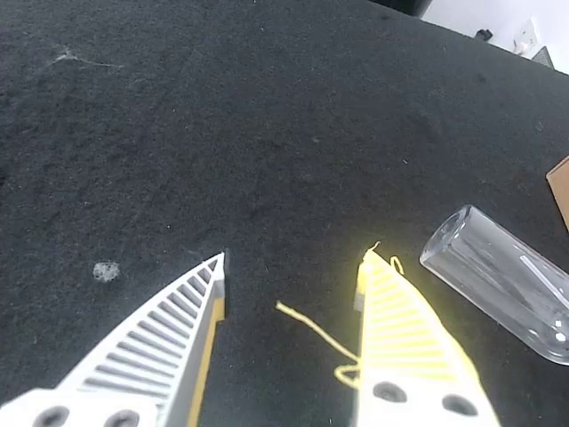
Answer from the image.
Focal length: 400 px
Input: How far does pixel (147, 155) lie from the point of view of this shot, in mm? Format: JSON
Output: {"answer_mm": 231}
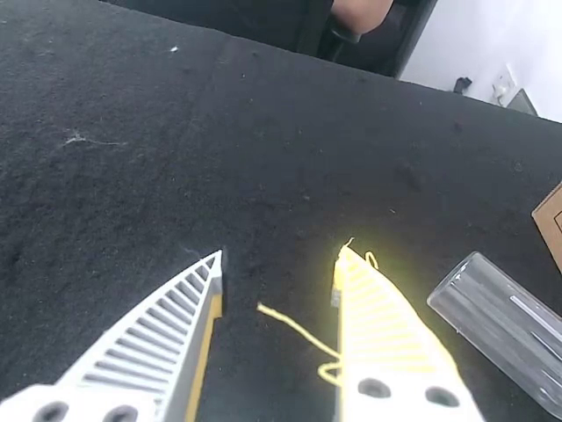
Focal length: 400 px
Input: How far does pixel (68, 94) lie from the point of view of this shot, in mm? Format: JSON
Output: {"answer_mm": 304}
